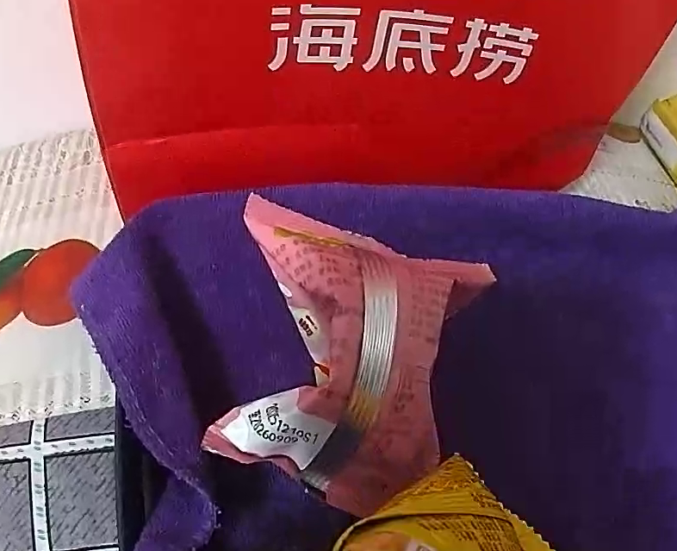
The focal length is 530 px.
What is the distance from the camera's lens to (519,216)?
0.213 meters

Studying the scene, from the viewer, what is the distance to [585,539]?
154 mm

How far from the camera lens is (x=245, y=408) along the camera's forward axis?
13.8cm

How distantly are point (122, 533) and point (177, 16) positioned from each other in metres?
0.157

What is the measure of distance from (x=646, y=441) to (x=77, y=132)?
0.339 meters

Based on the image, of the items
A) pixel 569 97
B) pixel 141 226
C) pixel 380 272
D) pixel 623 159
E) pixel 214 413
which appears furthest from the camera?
pixel 623 159

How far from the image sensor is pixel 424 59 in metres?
0.186

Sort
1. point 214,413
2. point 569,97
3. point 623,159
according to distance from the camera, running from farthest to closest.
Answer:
point 623,159 > point 569,97 > point 214,413

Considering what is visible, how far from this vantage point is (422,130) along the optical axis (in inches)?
8.40

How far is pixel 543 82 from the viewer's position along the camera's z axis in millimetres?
197

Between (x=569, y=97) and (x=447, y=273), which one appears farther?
(x=569, y=97)

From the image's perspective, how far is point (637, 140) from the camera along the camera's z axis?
343 millimetres

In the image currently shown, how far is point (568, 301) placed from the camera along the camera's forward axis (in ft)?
0.700

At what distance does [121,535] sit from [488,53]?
0.651 feet

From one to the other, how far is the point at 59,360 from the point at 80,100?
168mm

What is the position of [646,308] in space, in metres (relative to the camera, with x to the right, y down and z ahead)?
(0.143, 0.009, 0.219)

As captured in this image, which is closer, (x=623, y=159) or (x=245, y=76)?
(x=245, y=76)

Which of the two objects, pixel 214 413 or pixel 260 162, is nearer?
pixel 214 413

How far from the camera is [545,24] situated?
0.174 m

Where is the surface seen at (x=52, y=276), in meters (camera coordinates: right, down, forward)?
(-0.130, -0.008, 0.217)

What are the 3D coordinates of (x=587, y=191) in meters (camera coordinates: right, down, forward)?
(0.143, -0.056, 0.288)

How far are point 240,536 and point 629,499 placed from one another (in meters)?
0.143

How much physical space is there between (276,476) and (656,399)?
0.529 ft
